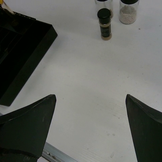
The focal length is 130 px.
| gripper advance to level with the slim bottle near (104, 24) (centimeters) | 32.5 |
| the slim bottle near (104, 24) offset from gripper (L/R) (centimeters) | right by 3.1 |
